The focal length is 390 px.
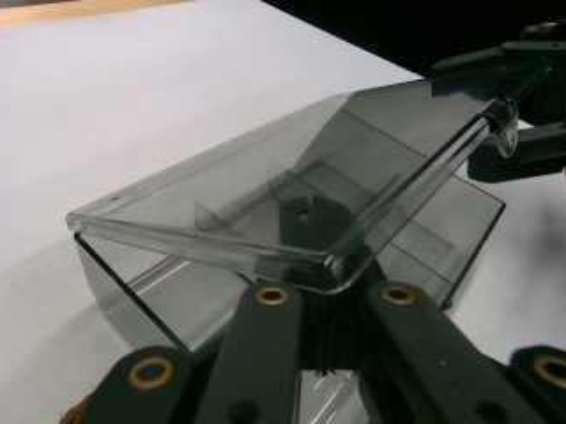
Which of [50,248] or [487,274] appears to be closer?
[50,248]

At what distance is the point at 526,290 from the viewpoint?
23.1 centimetres

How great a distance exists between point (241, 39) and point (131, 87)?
0.165 meters

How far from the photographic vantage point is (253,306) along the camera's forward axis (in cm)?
6.8

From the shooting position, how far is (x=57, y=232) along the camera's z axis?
19.5cm

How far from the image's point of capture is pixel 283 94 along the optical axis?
351 millimetres

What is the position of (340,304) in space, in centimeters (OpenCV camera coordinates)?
(1.1, 1.9, 7.7)

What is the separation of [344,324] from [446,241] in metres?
0.193

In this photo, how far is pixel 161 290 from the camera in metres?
0.182

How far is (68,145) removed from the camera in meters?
0.243

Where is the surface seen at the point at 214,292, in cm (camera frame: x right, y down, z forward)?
(-3.4, 4.0, 18.8)

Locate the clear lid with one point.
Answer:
(252, 189)

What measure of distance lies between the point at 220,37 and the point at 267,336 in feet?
1.376

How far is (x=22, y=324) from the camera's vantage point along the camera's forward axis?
15.8cm

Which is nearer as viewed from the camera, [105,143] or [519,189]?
[105,143]

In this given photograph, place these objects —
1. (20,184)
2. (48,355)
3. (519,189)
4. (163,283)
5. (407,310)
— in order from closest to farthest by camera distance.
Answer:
(407,310) < (48,355) < (163,283) < (20,184) < (519,189)

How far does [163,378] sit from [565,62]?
248 millimetres

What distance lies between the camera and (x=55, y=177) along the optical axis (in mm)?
221
